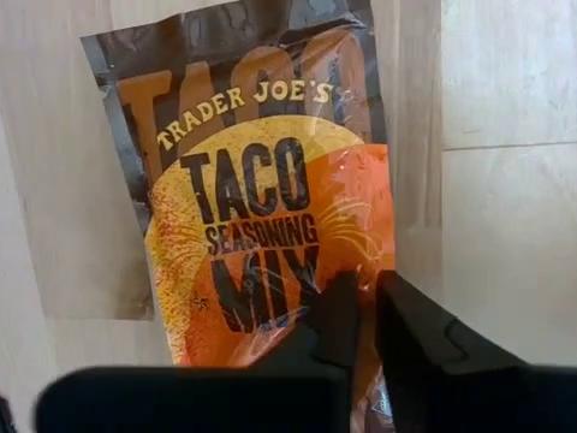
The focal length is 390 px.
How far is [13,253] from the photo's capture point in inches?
4.89

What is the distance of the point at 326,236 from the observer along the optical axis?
9.0 cm

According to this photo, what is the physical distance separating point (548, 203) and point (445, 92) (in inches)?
1.35

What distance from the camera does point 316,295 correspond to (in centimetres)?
9.2

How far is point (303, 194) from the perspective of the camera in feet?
0.292

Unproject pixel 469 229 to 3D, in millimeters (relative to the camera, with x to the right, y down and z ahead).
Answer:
(42, 3, 87)

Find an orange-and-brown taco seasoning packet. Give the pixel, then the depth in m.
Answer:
(260,181), 0.091 m

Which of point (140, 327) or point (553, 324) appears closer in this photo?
point (553, 324)

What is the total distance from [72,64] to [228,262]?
63mm

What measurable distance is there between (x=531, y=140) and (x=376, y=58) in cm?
3.8

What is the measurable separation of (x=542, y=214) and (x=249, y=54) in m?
0.075

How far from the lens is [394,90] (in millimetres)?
84

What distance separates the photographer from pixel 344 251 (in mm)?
90

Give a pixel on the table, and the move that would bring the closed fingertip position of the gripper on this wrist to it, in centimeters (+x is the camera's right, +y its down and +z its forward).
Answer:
[542,242], offset (3.7, -1.3, -2.4)

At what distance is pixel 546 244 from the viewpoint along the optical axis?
0.083 meters

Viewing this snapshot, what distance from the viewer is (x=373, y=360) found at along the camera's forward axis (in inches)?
3.60

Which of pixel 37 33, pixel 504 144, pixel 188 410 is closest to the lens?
pixel 188 410

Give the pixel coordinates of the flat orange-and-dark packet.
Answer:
(263, 205)

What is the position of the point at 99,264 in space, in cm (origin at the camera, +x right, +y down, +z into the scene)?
(-5.4, 1.4, 11.7)

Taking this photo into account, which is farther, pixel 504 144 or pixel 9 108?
pixel 9 108
